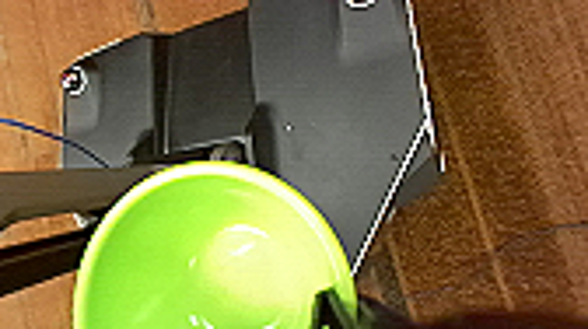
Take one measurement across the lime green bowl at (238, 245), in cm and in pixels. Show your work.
Real span ≈ 11.7 cm
Opposite edges: (89, 245), (341, 245)
Apparent span = 341 - 89 = 252 px
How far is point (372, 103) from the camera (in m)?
0.42
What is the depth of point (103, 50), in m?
0.60
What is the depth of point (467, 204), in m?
0.64
